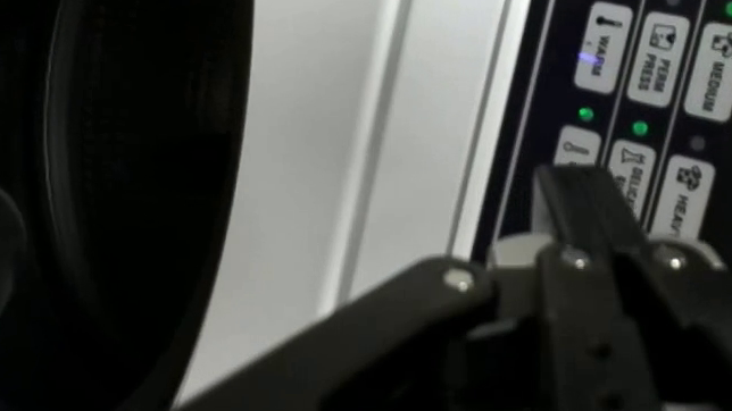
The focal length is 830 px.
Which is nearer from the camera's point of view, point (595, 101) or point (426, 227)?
point (595, 101)

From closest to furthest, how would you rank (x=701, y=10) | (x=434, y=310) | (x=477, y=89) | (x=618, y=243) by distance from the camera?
1. (x=434, y=310)
2. (x=618, y=243)
3. (x=701, y=10)
4. (x=477, y=89)

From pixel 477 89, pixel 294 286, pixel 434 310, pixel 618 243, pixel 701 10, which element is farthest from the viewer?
pixel 294 286

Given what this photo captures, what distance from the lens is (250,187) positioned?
1.081 ft

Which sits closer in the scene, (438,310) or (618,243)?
(438,310)

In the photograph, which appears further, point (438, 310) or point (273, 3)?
point (273, 3)

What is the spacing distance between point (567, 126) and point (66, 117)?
0.509m

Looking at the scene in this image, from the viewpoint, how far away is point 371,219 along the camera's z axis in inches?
11.33

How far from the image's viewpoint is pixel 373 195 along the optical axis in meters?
0.287

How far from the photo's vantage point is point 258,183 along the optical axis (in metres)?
0.327

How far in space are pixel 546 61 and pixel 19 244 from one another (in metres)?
0.364

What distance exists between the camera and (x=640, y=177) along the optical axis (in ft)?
0.741

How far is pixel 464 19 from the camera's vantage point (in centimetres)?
26.2

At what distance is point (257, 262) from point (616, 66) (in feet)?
0.532

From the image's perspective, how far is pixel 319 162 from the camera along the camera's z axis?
1.004ft

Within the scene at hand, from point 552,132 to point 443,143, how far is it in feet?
0.129

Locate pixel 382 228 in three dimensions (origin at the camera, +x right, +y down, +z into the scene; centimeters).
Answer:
(0.6, 0.8, 28.5)

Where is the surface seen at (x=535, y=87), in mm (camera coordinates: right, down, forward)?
(51, -35, 246)

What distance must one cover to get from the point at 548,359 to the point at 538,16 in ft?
0.550

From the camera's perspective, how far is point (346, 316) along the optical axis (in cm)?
11.5

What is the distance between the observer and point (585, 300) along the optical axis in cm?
11.4

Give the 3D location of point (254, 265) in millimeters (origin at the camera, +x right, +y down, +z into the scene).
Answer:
(-43, 23, 330)

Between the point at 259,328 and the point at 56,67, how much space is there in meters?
0.410
